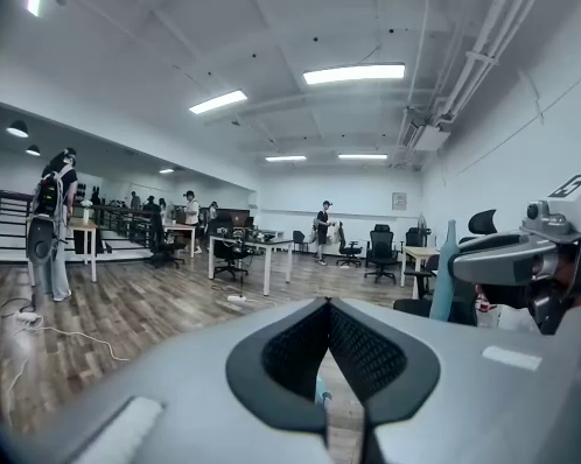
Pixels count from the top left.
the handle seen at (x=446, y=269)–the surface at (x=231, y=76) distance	12.9 ft.
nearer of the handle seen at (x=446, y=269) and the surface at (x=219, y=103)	The handle seen at (x=446, y=269).
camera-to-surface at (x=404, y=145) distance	9.7 ft.
